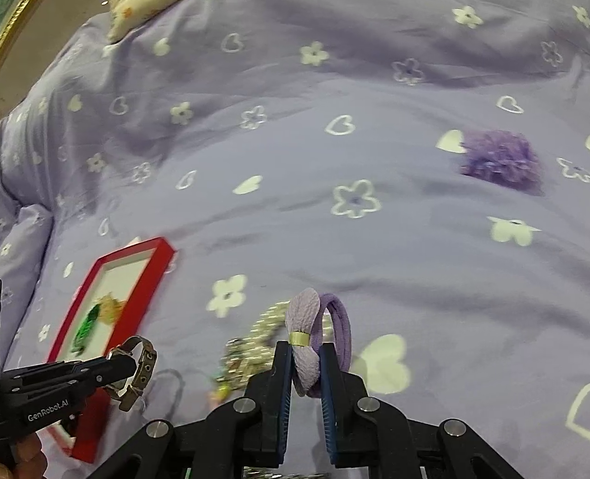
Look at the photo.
From the look of it, the purple ruffled flower at pixel (x=502, y=158) is 19 cm from the camera.
From the look of it, pixel (x=63, y=200) is 57 cm from the camera.
Between pixel (x=63, y=200) and the purple ruffled flower at pixel (x=502, y=158), the distance is 88 cm.
